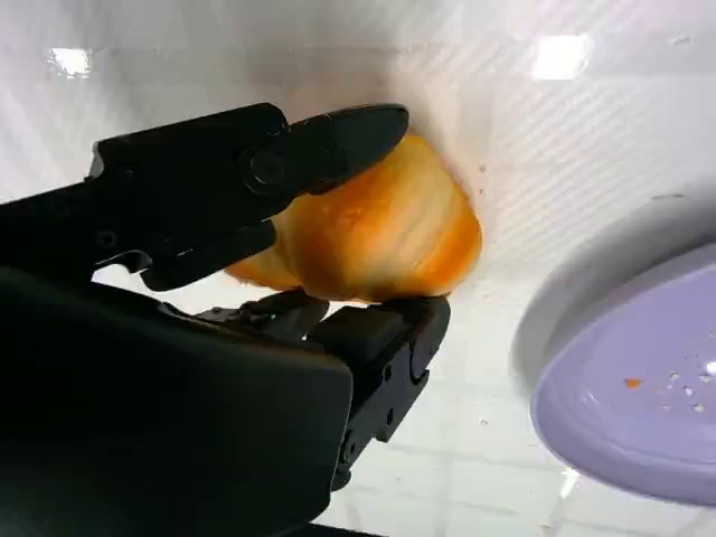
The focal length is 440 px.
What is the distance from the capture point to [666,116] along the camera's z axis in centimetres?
13.6

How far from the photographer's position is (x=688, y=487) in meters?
0.231

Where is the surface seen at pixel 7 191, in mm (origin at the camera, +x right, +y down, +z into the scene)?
(-179, -42, 222)

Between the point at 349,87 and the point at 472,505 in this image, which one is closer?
the point at 349,87

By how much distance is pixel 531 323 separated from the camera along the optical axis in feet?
0.671

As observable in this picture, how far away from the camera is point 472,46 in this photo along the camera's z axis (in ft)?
0.441

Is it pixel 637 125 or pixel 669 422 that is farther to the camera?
pixel 669 422

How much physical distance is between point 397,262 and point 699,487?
0.733 feet

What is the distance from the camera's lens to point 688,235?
0.160m

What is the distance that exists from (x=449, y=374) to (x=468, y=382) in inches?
0.46

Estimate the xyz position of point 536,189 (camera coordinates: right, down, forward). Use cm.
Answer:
(6.6, -3.1, 16.1)

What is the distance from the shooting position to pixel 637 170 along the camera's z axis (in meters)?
0.148

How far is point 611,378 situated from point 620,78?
0.458 feet

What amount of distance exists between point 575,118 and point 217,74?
4.92 inches

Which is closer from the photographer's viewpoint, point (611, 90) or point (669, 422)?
point (611, 90)

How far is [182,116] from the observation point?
0.174 meters

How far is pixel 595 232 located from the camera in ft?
0.548

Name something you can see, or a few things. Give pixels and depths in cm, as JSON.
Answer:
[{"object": "roll", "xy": [380, 235], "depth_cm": 13.7}]
